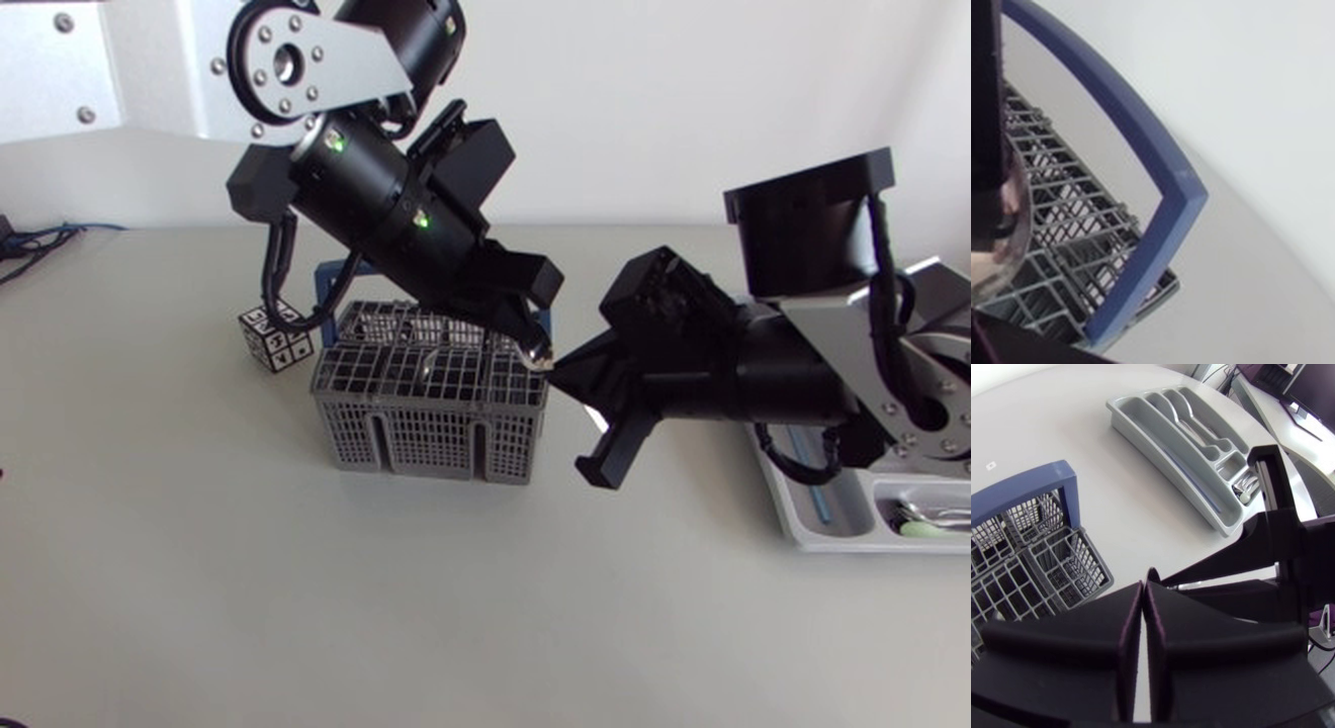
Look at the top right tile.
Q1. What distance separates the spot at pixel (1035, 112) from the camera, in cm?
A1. Around 32 cm

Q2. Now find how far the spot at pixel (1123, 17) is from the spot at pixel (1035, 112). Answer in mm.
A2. Around 473 mm

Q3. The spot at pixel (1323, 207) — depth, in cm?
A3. Around 64 cm

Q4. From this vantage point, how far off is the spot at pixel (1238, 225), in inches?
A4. Around 25 in

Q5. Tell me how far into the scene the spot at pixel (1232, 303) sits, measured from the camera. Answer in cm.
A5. Around 50 cm

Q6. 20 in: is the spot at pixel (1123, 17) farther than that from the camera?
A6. Yep

